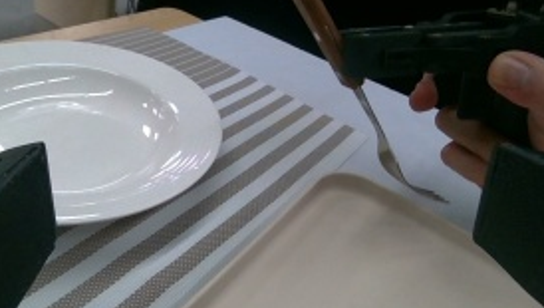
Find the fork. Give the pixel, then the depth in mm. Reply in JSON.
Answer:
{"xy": [354, 82], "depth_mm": 249}

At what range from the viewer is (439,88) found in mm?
275

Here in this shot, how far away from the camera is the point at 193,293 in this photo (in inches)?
9.10

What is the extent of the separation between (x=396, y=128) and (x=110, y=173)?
29.2cm

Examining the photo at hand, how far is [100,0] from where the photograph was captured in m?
1.862

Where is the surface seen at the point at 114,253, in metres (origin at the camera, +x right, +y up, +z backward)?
(-0.090, -0.057, -0.236)

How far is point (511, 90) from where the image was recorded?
0.745ft

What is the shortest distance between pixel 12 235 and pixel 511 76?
0.744ft

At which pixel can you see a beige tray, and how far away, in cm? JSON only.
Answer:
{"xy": [354, 301], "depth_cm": 25.5}

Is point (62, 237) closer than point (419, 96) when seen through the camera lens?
Yes

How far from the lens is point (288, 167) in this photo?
35.1 cm

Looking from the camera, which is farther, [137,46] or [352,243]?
[137,46]

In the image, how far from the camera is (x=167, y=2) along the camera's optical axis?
59.20 inches

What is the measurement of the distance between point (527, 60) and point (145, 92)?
9.93 inches

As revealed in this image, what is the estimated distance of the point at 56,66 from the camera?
0.331m

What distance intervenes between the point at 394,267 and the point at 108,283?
176 millimetres

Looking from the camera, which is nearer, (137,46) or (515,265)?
(515,265)

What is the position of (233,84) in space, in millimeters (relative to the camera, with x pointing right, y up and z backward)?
(-41, 72, -445)

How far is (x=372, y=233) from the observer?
1.006 feet
